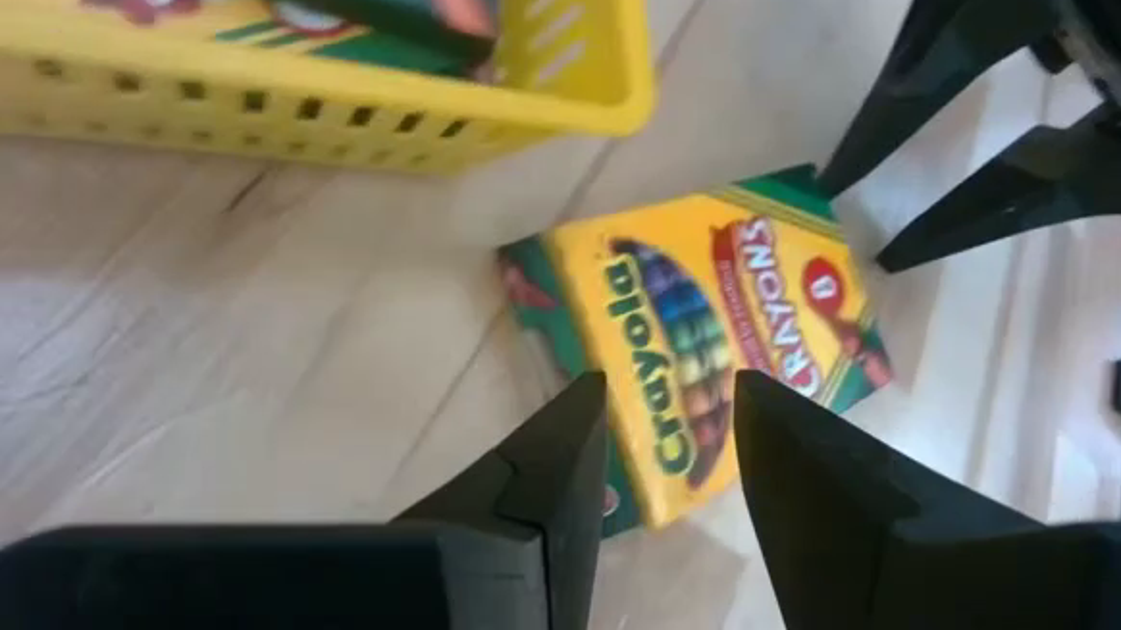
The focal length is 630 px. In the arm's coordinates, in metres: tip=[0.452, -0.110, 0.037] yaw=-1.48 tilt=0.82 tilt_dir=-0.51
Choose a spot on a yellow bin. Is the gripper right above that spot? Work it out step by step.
Yellow bin: pixel (104, 83)
Where the gripper would land: (574, 418)
Gap right in the image ≈ -0.090 m
Gap up in the image ≈ 0.038 m
Image right, in the arm's axes = (cos(yaw), sin(yaw)) = (cos(-1.48), sin(-1.48)) = (0.091, -0.996)
Image up, in the arm's axes = (-sin(yaw), cos(yaw)) = (0.996, 0.091)
Move = gap right × image right + gap up × image up = -0.090 × (0.091, -0.996) + 0.038 × (0.996, 0.091) = (0.030, 0.093) m
Goal = tip + move = (0.452, -0.110) + (0.030, 0.093) = (0.482, -0.017) m
Length of the move = √(0.030² + 0.093²) = 0.098 m
Lined up (within 0.02 m)? 0.098 ≥ 0.02, so no
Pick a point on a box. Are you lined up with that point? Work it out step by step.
Box: pixel (700, 286)
Where the gripper would land: (574, 418)
Gap right in the image ≈ 0.027 m
Gap up in the image ≈ 0.033 m
Image right, in the arm's axes = (cos(yaw), sin(yaw)) = (cos(-1.48), sin(-1.48)) = (0.091, -0.996)
Image up, in the arm's axes = (-sin(yaw), cos(yaw)) = (0.996, 0.091)
Move = gap right × image right + gap up × image up = 0.027 × (0.091, -0.996) + 0.033 × (0.996, 0.091) = (0.035, -0.024) m
Goal = tip + move = (0.452, -0.110) + (0.035, -0.024) = (0.487, -0.134) m
Length of the move = √(0.035² + (-0.024)²) = 0.042 m
Lined up (within 0.02 m)? 0.042 ≥ 0.02, so no
